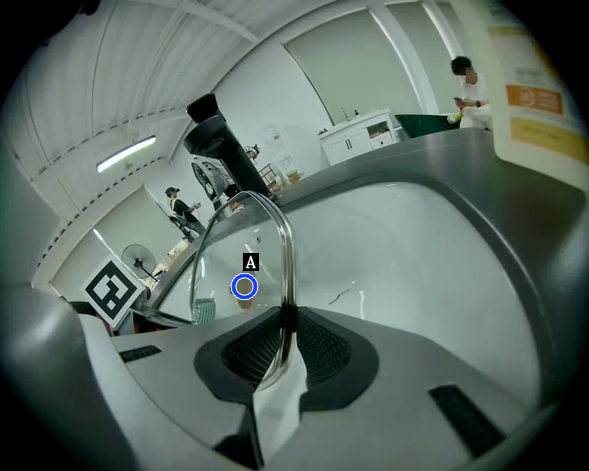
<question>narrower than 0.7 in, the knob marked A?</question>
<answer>No.</answer>
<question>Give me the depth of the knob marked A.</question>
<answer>~8.6 in.</answer>
